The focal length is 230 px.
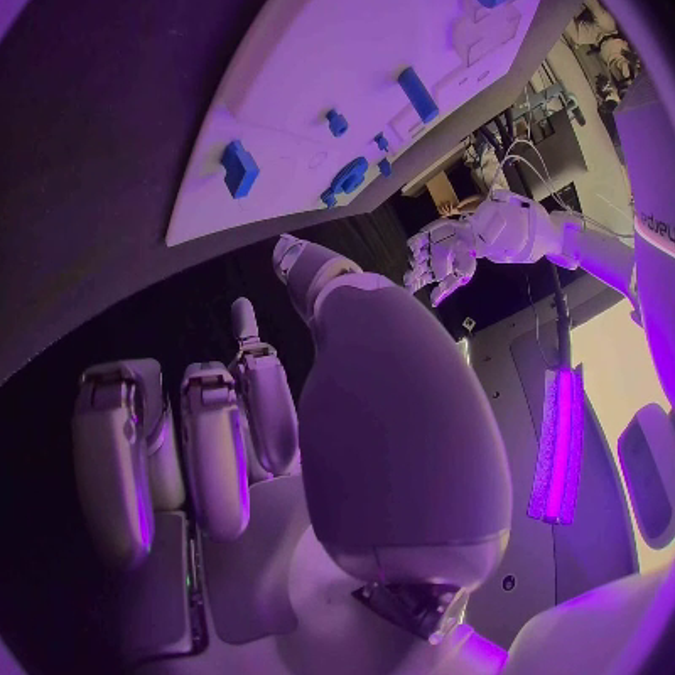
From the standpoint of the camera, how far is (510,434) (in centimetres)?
148.5

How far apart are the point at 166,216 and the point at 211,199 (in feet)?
0.126

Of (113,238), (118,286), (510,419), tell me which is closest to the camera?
(113,238)

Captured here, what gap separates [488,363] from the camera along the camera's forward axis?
2.226 meters

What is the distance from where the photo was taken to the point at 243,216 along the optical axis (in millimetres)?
217

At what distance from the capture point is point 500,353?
2.171m

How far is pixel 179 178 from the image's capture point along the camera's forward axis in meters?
0.114

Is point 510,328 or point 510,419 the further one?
point 510,328

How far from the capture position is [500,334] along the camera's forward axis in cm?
236.7

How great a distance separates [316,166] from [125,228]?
19.4 centimetres

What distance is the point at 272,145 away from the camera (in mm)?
146

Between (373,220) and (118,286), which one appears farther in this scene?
(373,220)

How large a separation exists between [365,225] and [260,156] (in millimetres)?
1635

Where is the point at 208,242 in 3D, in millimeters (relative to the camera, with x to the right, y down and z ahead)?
(-143, -87, 220)

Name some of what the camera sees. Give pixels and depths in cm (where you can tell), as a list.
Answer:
- board [351,54]
- blue block [240,166]: 11.5 cm

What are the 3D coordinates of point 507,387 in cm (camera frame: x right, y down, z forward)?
(161.1, 36.4, 182.0)

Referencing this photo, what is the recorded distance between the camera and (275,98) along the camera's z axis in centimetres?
9.3

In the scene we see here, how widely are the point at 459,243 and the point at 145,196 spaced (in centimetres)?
46.6
